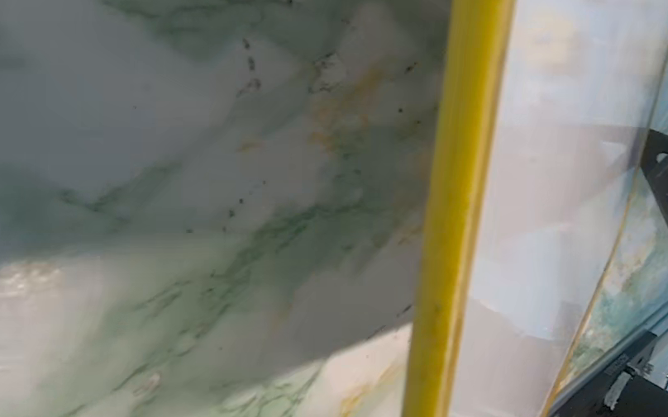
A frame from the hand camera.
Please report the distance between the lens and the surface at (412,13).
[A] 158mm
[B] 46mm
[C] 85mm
A

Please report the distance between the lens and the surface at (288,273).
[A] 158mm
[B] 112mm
A

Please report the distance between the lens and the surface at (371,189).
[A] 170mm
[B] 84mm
A

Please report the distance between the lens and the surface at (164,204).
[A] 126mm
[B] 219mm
A

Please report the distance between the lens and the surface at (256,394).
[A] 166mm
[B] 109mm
A

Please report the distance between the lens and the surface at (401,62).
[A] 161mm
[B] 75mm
A

